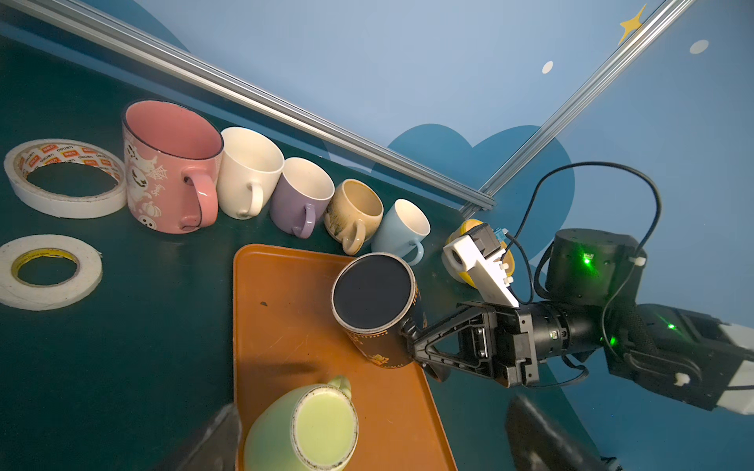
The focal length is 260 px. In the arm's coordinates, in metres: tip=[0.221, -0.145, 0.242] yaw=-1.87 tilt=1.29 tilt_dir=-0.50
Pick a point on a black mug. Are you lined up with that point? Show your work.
Black mug: pixel (375, 302)
Where the gripper would land if it went straight down: below the image
Error right in the image: about 0.077 m
Error up in the image: about 0.130 m
Image right, in the arm's axes = (cos(yaw), sin(yaw)) = (cos(-1.87), sin(-1.87)) = (-0.295, -0.956)
Image up, in the arm's axes = (-sin(yaw), cos(yaw)) = (0.956, -0.295)
Move = error right * image right + error up * image up = 0.077 * (-0.295, -0.956) + 0.130 * (0.956, -0.295) = (0.102, -0.112) m
Goal = tip + move = (0.221, -0.145) + (0.102, -0.112) = (0.323, -0.257) m
Length of the move = sqrt(0.102^2 + (-0.112)^2) = 0.151 m
Lined up (within 0.02 m)? 0.151 >= 0.02, so no
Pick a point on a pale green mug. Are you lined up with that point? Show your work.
Pale green mug: pixel (302, 428)
Where the gripper would land if it went straight down: below the image
Error right in the image: about 0.023 m
Error up in the image: about 0.018 m
Image right, in the arm's axes = (cos(yaw), sin(yaw)) = (cos(-1.87), sin(-1.87)) = (-0.295, -0.956)
Image up, in the arm's axes = (-sin(yaw), cos(yaw)) = (0.956, -0.295)
Move = error right * image right + error up * image up = 0.023 * (-0.295, -0.956) + 0.018 * (0.956, -0.295) = (0.010, -0.027) m
Goal = tip + move = (0.221, -0.145) + (0.010, -0.027) = (0.231, -0.172) m
Length of the move = sqrt(0.010^2 + (-0.027)^2) = 0.029 m
Lined up (within 0.02 m)? 0.029 >= 0.02, so no
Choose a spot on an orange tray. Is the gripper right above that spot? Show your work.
Orange tray: pixel (285, 325)
Where the gripper would land if it went straight down: below the image
Error right in the image: about 0.018 m
Error up in the image: about 0.142 m
Image right, in the arm's axes = (cos(yaw), sin(yaw)) = (cos(-1.87), sin(-1.87)) = (-0.295, -0.956)
Image up, in the arm's axes = (-sin(yaw), cos(yaw)) = (0.956, -0.295)
Move = error right * image right + error up * image up = 0.018 * (-0.295, -0.956) + 0.142 * (0.956, -0.295) = (0.130, -0.059) m
Goal = tip + move = (0.221, -0.145) + (0.130, -0.059) = (0.351, -0.204) m
Length of the move = sqrt(0.130^2 + (-0.059)^2) = 0.143 m
Lined up (within 0.02 m)? 0.143 >= 0.02, so no
